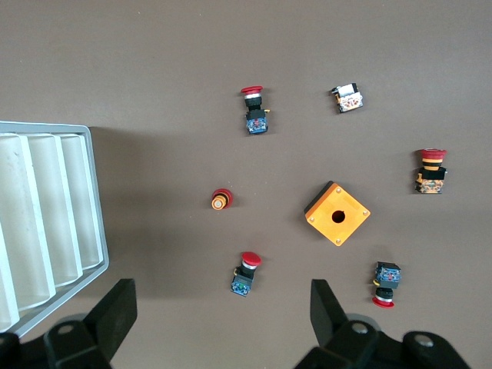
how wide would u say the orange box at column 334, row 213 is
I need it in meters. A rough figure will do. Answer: 0.08 m
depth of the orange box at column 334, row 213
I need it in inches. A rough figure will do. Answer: 19 in
